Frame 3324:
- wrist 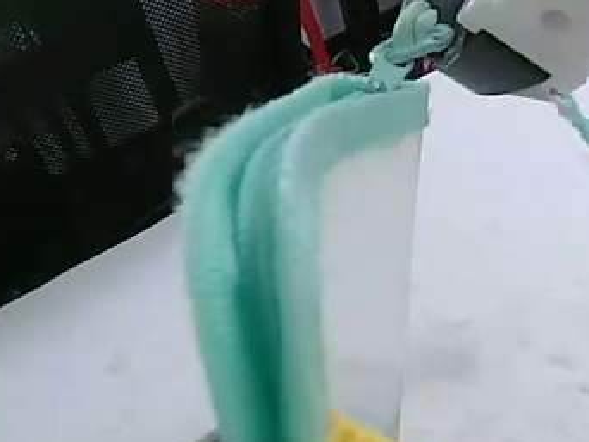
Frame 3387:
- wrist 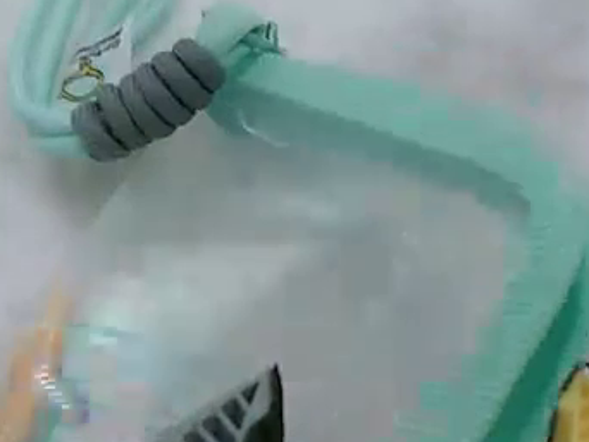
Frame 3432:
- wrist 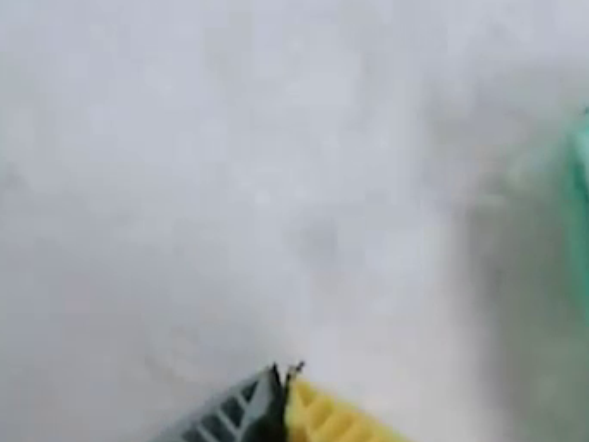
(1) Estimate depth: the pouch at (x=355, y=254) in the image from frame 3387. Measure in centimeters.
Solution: Approx. 21 centimetres.
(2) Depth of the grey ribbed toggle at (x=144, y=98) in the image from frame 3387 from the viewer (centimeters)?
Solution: Approx. 20 centimetres.
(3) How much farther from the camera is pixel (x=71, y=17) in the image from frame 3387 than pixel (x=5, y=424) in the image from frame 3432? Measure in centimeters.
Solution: 9 centimetres.
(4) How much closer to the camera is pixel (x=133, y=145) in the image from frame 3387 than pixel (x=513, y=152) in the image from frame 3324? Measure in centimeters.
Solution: 30 centimetres.
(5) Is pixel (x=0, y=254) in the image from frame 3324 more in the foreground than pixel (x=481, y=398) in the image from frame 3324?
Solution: No.
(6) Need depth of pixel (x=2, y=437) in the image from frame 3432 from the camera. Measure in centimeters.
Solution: Approx. 15 centimetres.
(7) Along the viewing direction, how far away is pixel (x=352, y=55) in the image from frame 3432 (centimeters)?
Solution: Approx. 14 centimetres.
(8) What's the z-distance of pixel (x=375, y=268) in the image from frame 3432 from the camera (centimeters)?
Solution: Approx. 14 centimetres.
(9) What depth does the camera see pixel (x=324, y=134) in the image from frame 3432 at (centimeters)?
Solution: Approx. 14 centimetres.
